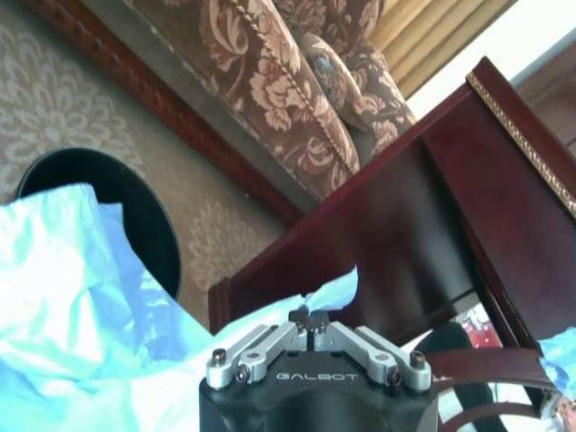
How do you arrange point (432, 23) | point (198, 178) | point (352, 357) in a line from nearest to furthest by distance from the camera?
point (352, 357) < point (198, 178) < point (432, 23)

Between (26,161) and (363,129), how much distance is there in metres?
1.11

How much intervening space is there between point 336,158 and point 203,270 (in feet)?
1.82

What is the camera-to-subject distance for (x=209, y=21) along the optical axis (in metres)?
0.70

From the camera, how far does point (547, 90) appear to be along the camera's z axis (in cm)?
203.4

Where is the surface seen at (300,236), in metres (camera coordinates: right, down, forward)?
(0.032, 0.040, 0.770)

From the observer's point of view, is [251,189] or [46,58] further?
[251,189]

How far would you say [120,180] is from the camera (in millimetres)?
501

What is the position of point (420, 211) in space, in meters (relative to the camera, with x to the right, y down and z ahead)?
(0.335, -0.008, 0.741)

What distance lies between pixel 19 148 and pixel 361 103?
1.09 meters

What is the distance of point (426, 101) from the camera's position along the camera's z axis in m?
2.61

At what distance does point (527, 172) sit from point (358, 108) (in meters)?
0.77

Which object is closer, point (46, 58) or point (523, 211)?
point (523, 211)

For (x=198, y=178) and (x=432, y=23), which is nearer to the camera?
(x=198, y=178)

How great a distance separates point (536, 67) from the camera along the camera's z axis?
2010 millimetres

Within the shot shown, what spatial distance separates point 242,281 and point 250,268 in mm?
38

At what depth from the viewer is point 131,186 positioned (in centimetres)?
50.8

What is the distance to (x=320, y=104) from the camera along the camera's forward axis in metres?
0.98

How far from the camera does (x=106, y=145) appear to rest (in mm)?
798

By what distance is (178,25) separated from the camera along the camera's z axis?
2.244 feet

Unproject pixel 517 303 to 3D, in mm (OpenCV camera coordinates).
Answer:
(378, 108, 475)

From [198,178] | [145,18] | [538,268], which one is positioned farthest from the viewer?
[198,178]

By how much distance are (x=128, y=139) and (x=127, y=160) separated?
66mm
